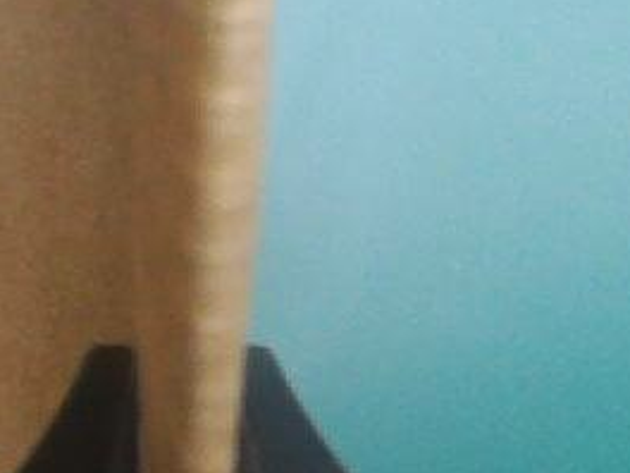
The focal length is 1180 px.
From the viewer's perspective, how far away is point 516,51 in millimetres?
314

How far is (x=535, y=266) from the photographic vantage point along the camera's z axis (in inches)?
12.66

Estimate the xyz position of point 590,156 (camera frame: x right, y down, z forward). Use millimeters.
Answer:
(72, -22, 322)

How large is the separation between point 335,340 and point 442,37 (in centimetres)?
8.3

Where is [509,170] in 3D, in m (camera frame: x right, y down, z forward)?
(0.050, -0.018, 0.317)

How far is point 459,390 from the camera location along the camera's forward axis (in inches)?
12.61

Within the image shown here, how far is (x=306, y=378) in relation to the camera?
1.019ft

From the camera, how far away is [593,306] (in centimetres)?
32.6

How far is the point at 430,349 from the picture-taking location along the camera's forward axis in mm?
317

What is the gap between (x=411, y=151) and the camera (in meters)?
0.31

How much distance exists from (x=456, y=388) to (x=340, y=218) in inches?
2.13

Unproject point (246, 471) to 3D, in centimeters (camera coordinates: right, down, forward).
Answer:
(-0.5, 1.8, 9.5)

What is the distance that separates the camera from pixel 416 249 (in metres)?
0.31

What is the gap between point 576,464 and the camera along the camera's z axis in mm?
329
